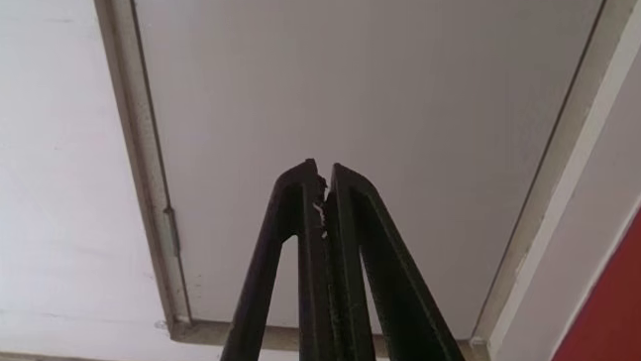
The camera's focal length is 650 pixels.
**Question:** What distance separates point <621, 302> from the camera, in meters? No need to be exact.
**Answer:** Roughly 0.86 m.

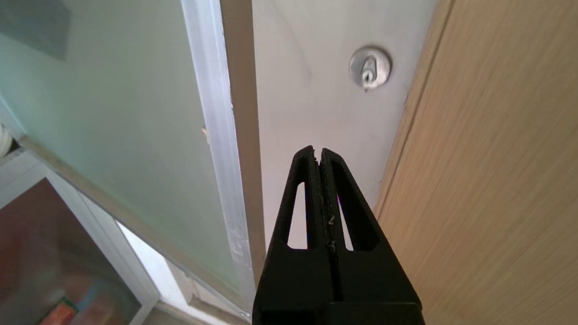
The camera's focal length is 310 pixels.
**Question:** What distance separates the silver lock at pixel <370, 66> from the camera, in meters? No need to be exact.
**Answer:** Roughly 0.36 m.

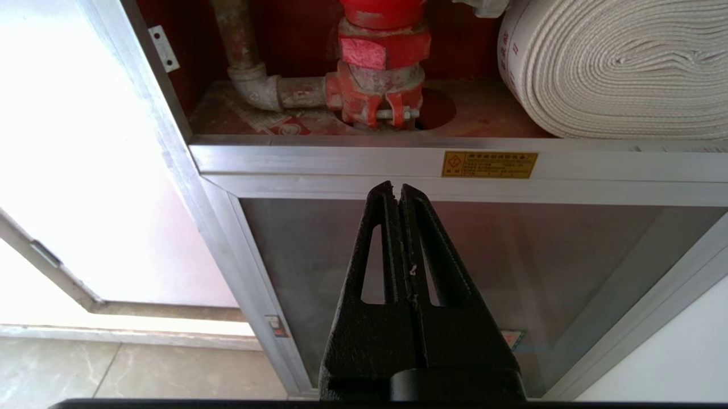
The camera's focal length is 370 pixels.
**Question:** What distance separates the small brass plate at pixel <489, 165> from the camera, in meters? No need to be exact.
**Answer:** Roughly 0.37 m.

